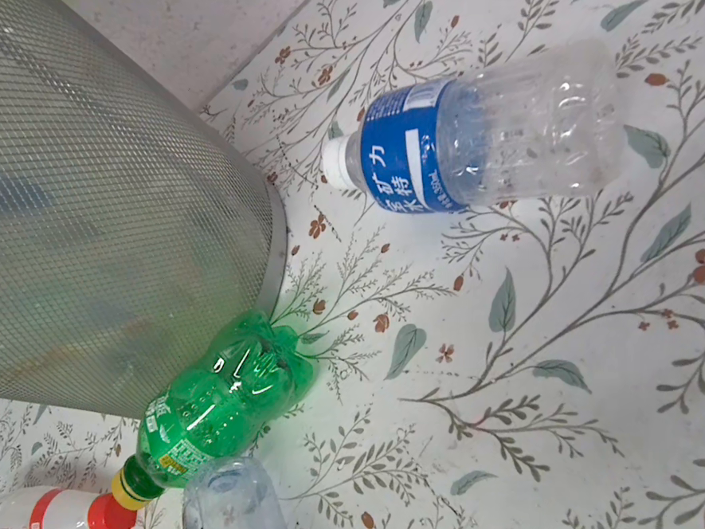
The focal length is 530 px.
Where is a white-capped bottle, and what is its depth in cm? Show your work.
Pixel: (430, 156)
Edge pixels: (329, 182), (620, 110)
Size in the image = √((620 - 329)² + (182 - 110)²) = 300 px
True size ≈ 16.3 cm
Depth = focal length · true size / size in the image = 530 · 16.3 / 300 = 28.8 cm
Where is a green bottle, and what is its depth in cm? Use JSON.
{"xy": [249, 378], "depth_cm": 31.1}
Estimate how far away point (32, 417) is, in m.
0.59
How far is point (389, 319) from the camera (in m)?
0.32
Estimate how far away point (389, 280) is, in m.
0.33
